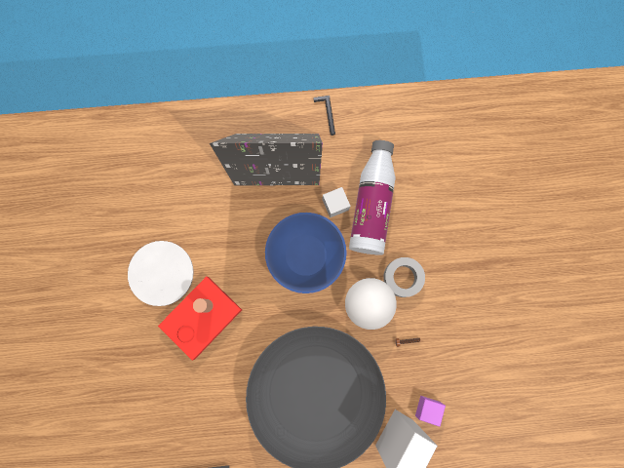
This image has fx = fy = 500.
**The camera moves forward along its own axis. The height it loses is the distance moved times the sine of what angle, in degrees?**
~81°

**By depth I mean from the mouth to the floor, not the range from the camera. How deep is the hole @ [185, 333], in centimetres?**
~0.4 centimeters

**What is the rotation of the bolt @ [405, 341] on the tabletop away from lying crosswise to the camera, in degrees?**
~7°

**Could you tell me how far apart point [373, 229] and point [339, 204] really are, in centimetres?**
~6.0 centimeters

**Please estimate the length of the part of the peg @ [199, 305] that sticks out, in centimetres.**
~4.1 centimeters

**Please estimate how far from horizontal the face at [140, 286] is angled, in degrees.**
~0°

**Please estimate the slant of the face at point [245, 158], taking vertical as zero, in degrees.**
~0°

